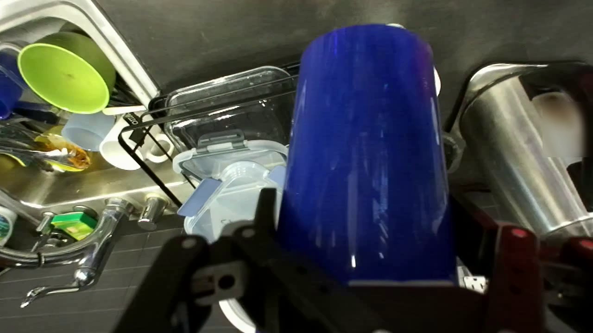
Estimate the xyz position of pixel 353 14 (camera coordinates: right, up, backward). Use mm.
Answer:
(71, 192, -429)

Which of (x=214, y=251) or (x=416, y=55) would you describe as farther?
(x=416, y=55)

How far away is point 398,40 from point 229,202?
1.178 feet

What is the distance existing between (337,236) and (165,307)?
0.192 feet

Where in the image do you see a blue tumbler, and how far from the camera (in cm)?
(366, 116), 13.2 cm

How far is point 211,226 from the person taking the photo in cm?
48.2

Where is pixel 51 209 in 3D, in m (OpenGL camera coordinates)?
(-0.572, -0.101, -0.791)

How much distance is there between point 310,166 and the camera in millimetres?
135

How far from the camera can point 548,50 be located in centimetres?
44.9

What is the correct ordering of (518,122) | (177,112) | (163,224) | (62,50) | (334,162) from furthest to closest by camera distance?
(163,224)
(62,50)
(177,112)
(518,122)
(334,162)

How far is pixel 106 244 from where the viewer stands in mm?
692

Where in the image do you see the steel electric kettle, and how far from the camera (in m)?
(514,152), 0.413 m

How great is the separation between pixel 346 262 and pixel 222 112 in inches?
13.57

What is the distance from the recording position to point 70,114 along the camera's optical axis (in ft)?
2.141

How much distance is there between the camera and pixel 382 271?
112 mm

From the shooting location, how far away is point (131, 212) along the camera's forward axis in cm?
76.0

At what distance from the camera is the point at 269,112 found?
16.49 inches

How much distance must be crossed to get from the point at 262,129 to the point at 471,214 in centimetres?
32.8

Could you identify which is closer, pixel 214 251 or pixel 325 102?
pixel 214 251
